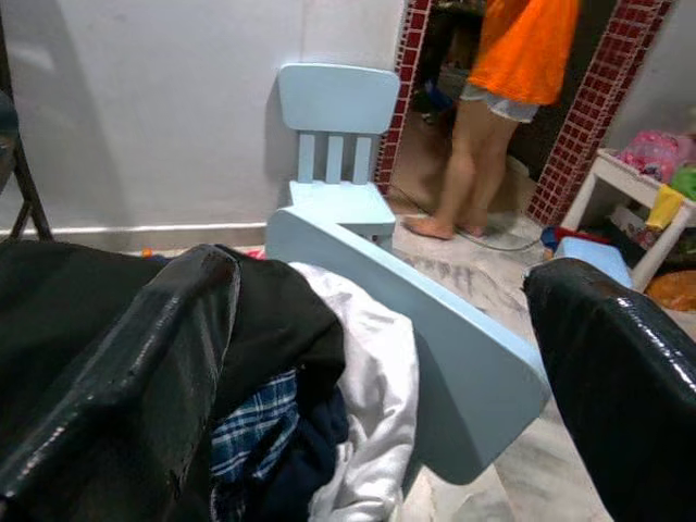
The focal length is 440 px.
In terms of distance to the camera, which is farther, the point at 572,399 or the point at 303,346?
the point at 303,346

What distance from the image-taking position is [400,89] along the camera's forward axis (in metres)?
1.403

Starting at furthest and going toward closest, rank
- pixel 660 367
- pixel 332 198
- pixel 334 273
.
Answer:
pixel 332 198
pixel 334 273
pixel 660 367

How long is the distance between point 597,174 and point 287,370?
1.896 meters

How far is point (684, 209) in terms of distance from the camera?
1.493 meters

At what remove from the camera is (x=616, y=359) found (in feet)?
0.232

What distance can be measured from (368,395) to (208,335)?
313 millimetres

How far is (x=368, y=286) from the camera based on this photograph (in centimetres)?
47.3

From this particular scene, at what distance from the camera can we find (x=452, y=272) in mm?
1627

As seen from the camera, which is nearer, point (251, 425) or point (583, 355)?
point (583, 355)

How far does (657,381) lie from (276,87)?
1373 mm

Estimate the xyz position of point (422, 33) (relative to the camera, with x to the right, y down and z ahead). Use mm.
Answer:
(237, -680, 1325)

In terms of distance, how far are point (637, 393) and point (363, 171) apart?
4.680 ft

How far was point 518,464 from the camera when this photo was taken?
1029mm

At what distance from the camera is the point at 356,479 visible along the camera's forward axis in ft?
1.055

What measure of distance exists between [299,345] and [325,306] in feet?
0.240

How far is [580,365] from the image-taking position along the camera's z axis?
3.18 inches

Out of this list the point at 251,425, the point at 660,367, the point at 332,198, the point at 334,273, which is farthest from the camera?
the point at 332,198

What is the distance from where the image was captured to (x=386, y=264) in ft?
1.514

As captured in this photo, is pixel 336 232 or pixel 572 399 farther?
pixel 336 232

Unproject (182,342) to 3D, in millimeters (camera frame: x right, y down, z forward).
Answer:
(-26, 14, 70)

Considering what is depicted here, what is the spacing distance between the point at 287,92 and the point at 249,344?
1.127 metres

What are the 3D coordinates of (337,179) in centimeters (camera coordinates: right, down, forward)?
(-2.5, -25.1, 144.5)
